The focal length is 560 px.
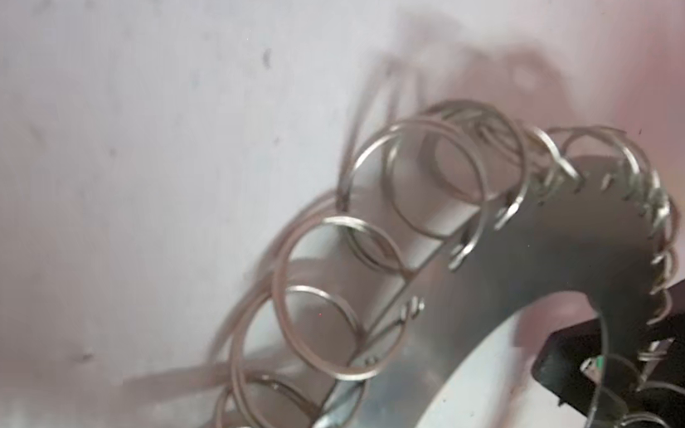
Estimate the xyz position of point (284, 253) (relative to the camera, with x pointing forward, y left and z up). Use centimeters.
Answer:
(8.0, 0.8, -0.6)

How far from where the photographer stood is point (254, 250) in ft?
0.251

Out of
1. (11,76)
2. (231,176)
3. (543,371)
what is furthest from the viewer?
(543,371)

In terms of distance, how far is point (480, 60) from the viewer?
112mm

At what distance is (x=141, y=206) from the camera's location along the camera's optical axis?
0.198ft

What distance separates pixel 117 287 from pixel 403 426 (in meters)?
0.066

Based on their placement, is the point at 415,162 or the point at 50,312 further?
the point at 415,162

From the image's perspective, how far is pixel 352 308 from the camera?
95 millimetres

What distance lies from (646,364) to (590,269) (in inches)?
2.64

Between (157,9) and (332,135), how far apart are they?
3.2cm

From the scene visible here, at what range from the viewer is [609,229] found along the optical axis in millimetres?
127

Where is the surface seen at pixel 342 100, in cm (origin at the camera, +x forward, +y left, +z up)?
(8.2, 0.0, 1.5)

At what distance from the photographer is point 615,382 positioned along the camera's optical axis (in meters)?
0.170

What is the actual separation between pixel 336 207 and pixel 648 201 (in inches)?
3.25

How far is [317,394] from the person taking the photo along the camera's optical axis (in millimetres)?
90

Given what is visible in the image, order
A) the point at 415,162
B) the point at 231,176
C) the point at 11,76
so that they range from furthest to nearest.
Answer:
the point at 415,162, the point at 231,176, the point at 11,76

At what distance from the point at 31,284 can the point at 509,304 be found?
0.091 meters

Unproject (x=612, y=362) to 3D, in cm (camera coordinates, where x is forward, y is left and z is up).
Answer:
(16.3, -7.7, -4.1)

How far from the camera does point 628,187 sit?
4.90 inches

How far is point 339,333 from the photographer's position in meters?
0.094

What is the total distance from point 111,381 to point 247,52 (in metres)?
0.040

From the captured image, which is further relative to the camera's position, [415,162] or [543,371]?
[543,371]
